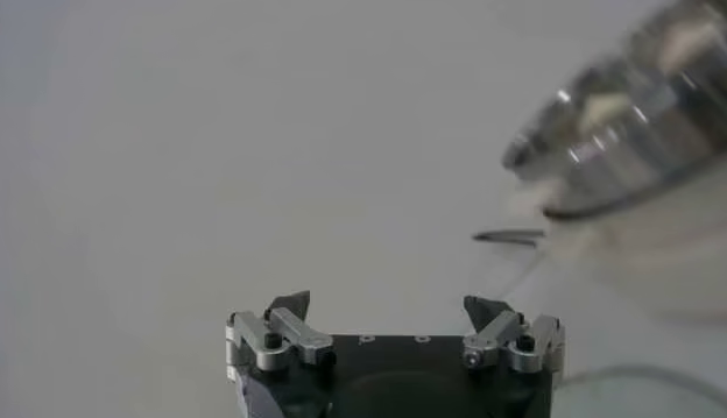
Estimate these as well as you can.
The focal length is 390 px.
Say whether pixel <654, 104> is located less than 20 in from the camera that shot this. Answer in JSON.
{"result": true}
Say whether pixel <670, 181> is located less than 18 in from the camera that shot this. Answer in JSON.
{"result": true}
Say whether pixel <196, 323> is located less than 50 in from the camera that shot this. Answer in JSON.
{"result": true}
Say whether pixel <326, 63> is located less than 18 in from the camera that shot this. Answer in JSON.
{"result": false}
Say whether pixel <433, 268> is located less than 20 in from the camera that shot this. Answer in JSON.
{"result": false}
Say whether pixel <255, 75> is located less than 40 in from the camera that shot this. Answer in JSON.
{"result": true}
